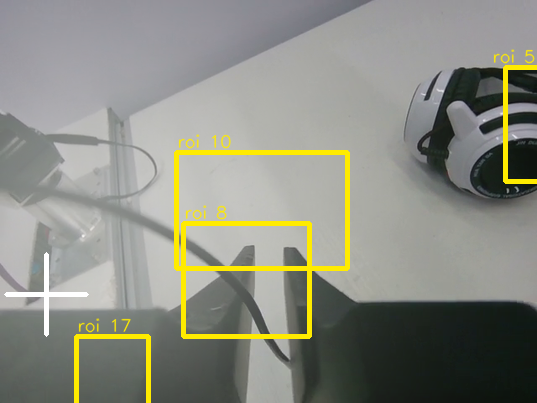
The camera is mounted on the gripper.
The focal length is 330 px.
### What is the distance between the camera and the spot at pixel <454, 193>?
Around 342 millimetres.

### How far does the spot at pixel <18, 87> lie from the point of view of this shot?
Around 589 millimetres.

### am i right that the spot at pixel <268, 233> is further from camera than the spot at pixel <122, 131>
No.

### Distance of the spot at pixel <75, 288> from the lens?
Around 396 millimetres.

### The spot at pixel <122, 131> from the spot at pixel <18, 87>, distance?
Around 190 millimetres.

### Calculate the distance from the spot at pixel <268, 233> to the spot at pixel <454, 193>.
Around 203 millimetres.

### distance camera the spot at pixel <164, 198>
Around 462 millimetres.

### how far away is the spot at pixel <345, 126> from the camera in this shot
Around 451 millimetres.

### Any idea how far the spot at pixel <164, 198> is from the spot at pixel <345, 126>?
Around 270 millimetres.

